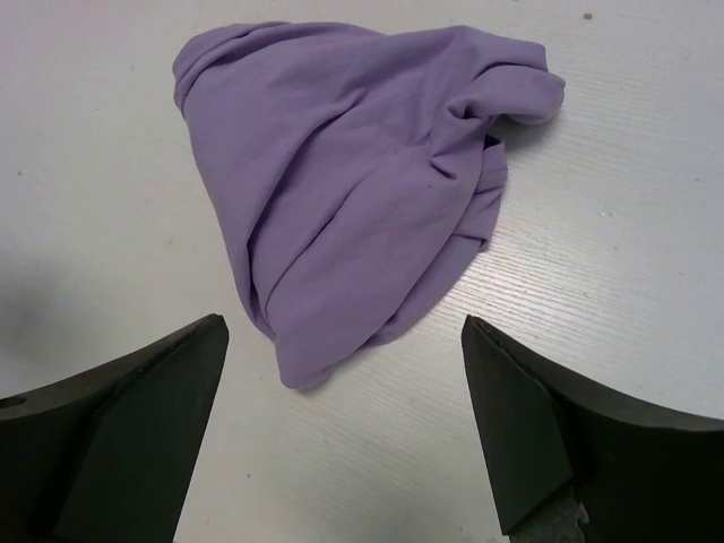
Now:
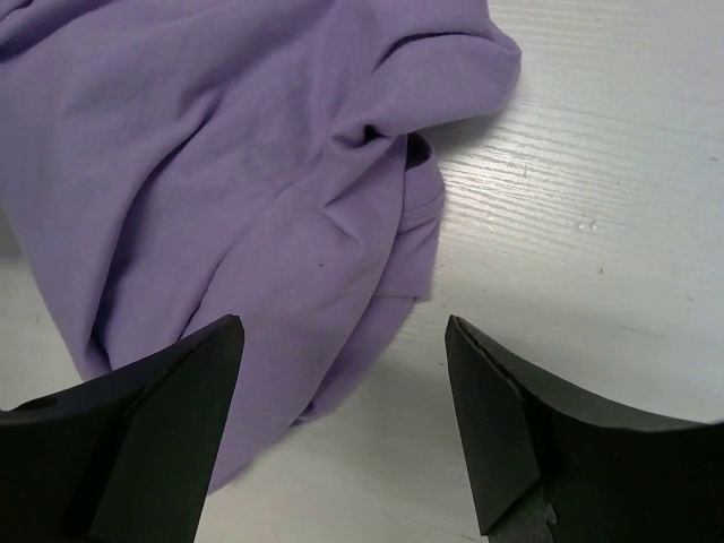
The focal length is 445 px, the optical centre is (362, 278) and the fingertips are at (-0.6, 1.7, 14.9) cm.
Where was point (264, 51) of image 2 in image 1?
[396, 71]
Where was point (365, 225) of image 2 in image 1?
[460, 167]
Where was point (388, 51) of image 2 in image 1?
[484, 69]
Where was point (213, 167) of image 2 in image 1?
[355, 132]
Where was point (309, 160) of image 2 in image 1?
[417, 139]
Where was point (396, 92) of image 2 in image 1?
[488, 88]
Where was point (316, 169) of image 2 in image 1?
[423, 141]
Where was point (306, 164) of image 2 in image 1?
[415, 142]
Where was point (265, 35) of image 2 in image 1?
[400, 60]
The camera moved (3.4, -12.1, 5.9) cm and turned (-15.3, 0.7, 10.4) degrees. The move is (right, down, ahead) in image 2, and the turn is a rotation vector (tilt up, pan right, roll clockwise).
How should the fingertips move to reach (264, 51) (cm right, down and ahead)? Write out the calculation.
In image 1: (396, 71)
Lens distortion: small
Corrected for the turn = (396, 71) rotated by (15.3, -0.7, -10.4) degrees = (339, -101)
Disparity in y = -101 - 51 = -152 px
Pixels from centre = -101 - 278 = -379 px
Depth = (focal length * move down - pixels from centre * move ahead) / disparity = (445 * (-12.1) - (-379) * 5.9) / (-152) = (-5384.5 - (-2236.1)) / (-152) = -3148.4 / (-152) = 20.7 cm
Right of the camera = (x - centre x) * depth / focal length = (264 - 362) * 20.7 / 445 = -4.6 cm
Down from the camera = (y - centre y) * depth / focal length = (51 - 278) * 20.7 / 445 = -10.6 cm
From the fingertips = (right, down, depth) - fingertips = (-4.6, -10.6, 20.7) - (-0.6, 1.7, 14.9) = (-4.0, -12.3, 5.8) cm
Between the fingers? no
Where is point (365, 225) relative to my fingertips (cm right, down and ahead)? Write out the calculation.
In image 1: (460, 167)
Lens distortion: small
Corrected for the turn = (460, 167) rotated by (15.3, -0.7, -10.4) degrees = (430, 11)
Disparity in y = 11 - 225 = -214 px
Pixels from centre = 11 - 278 = -267 px
Depth = (focal length * move down - pixels from centre * move ahead) / disparity = (445 * (-12.1) - (-267) * 5.9) / (-214) = (-5384.5 - (-1575.3)) / (-214) = -3809.2 / (-214) = 17.8 cm
Right of the camera = (x - centre x) * depth / focal length = (365 - 362) * 17.8 / 445 = 0.1 cm
Down from the camera = (y - centre y) * depth / focal length = (225 - 278) * 17.8 / 445 = -2.1 cm
From the fingertips = (right, down, depth) - fingertips = (0.1, -2.1, 17.8) - (-0.6, 1.7, 14.9) = (0.7, -3.8, 2.9) cm
Between the fingers? no
